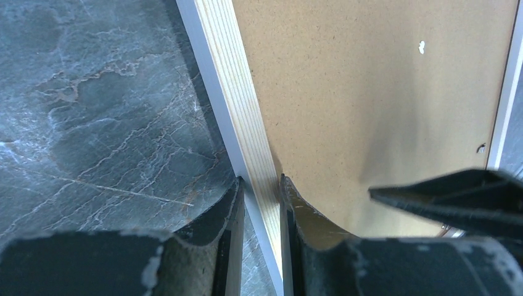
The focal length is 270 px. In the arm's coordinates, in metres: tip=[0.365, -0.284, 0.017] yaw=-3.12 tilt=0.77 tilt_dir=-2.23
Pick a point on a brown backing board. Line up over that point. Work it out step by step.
Brown backing board: at (378, 110)
Where the gripper would land: (254, 176)
Offset right in the image ≈ 0.098 m
Offset up in the image ≈ 0.031 m
Image right, in the arm's axes = (cos(yaw), sin(yaw)) = (cos(-3.12), sin(-3.12)) = (-1.000, -0.022)
Image up, in the arm's axes = (-sin(yaw), cos(yaw)) = (0.022, -1.000)
Move = offset right · image right + offset up · image up = 0.098 · (-1.000, -0.022) + 0.031 · (0.022, -1.000) = (-0.097, -0.033) m
Target = tip + move = (0.365, -0.284) + (-0.097, -0.033) = (0.268, -0.317) m
Length of the move = √((-0.097)² + (-0.033)²) = 0.102 m
Lined up already (within 0.02 m)? 0.102 ≥ 0.02, so no
